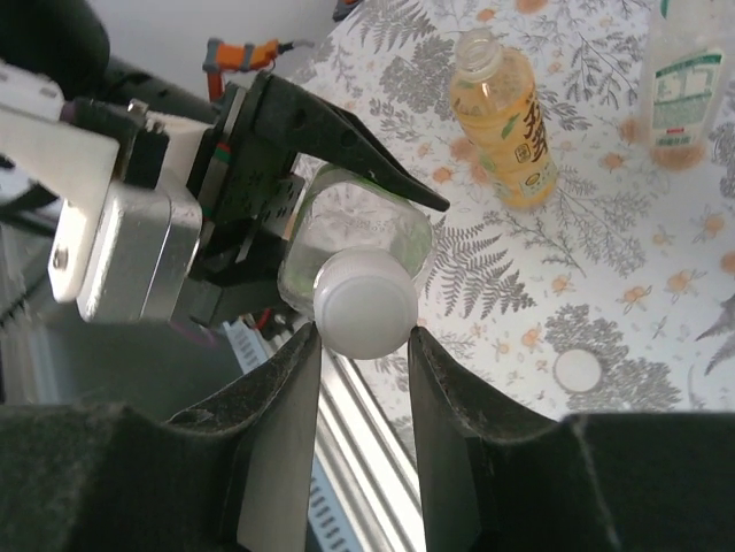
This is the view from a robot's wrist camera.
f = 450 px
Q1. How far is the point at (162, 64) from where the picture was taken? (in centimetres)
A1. 65.9 centimetres

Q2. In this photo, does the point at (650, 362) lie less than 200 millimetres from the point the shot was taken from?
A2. nope

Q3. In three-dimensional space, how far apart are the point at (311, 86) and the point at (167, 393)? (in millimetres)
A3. 488 millimetres

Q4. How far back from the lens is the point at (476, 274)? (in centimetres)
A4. 47.1 centimetres

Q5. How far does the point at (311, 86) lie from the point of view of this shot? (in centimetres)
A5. 67.1 centimetres

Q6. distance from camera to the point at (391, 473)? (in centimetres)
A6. 45.1 centimetres

